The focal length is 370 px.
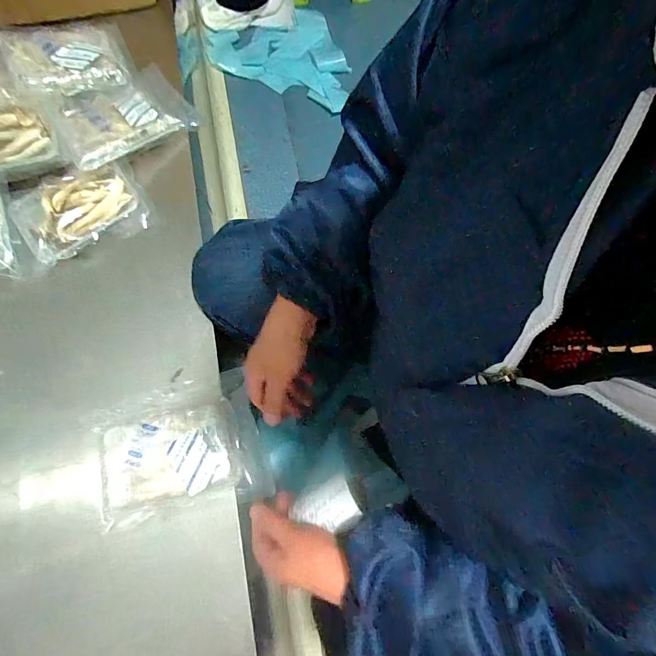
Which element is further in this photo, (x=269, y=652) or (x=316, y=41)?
(x=316, y=41)

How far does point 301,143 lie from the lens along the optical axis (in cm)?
109.4

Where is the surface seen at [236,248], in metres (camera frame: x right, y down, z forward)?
(-0.106, -0.092, 0.435)

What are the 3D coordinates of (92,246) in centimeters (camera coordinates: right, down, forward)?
(-34.0, -11.7, 53.8)

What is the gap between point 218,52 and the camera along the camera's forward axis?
3.573ft

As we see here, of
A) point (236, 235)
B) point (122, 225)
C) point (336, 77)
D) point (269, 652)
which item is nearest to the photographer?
point (236, 235)

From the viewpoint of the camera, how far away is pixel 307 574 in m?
0.352

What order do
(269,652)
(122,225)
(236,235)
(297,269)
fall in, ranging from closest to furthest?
(297,269), (236,235), (122,225), (269,652)

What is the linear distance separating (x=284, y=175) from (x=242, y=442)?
0.880m

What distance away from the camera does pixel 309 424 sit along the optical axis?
418 mm

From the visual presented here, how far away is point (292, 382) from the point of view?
0.403 meters

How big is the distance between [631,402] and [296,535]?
34.2 cm

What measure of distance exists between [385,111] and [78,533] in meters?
0.883

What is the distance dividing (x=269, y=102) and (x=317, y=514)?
1.146 meters

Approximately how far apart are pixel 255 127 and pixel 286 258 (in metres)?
0.863

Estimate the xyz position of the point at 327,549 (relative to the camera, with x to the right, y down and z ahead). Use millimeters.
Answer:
(-1, 214, 361)

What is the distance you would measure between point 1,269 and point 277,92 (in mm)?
923

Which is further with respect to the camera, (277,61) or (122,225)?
(277,61)

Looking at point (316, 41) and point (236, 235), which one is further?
point (316, 41)

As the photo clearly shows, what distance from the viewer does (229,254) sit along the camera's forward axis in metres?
0.442

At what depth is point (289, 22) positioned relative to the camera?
1.155m

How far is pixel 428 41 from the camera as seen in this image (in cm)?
26.8

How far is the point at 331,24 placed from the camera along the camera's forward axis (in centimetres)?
115.0
